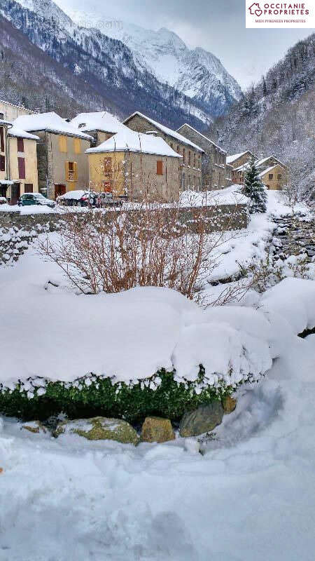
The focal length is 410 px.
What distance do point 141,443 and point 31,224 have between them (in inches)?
449

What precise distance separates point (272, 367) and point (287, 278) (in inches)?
139

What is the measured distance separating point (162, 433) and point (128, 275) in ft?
9.86

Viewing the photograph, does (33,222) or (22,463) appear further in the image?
(33,222)

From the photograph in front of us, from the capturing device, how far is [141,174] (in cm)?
758

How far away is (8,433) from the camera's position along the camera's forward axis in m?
4.59

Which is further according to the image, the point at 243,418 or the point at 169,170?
the point at 169,170

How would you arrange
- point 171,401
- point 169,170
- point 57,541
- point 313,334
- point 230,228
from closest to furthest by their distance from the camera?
point 57,541 < point 171,401 < point 313,334 < point 230,228 < point 169,170

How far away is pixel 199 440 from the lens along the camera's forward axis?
480cm

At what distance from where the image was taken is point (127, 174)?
310 inches

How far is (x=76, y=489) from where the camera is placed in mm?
3910

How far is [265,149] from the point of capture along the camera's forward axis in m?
66.8

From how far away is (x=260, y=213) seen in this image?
28.0 metres

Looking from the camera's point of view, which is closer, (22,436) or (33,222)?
(22,436)

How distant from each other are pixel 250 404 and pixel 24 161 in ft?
96.0

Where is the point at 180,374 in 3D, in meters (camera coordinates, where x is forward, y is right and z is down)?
(4.61, 0.25, 1.04)

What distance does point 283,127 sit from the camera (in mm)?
67438

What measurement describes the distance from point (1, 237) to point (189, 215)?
6.80 meters

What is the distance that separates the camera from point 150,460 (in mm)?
4383

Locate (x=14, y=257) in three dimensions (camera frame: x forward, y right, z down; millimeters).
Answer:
(14008, -4836, -768)

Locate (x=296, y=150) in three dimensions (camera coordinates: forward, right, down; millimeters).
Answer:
(58125, 19476, -18201)

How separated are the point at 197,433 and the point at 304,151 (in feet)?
186

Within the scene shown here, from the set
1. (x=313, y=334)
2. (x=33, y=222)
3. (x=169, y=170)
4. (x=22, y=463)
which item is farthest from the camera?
(x=169, y=170)
